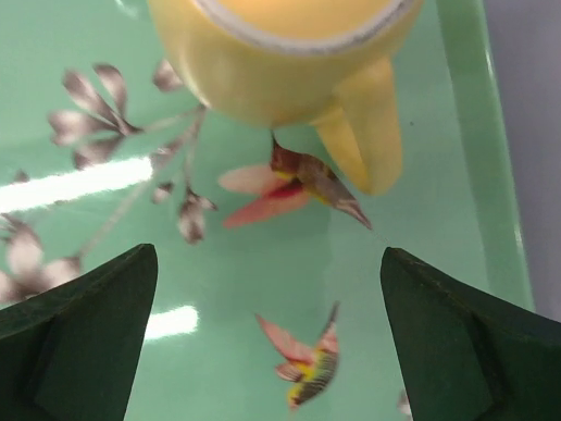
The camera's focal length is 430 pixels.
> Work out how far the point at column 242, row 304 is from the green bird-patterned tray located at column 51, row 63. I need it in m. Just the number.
0.132
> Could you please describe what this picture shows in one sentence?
A yellow mug sits on a green surface decorated with birds and plant sprigs, with two dark gripper fingers reaching in from the bottom of the picture.
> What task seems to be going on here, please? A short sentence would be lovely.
The gripper seems to be either reaching for a mug or moving away after placing it.
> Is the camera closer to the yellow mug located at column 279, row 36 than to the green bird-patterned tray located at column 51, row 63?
yep
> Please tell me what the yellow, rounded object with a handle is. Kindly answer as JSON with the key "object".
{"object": "mug"}
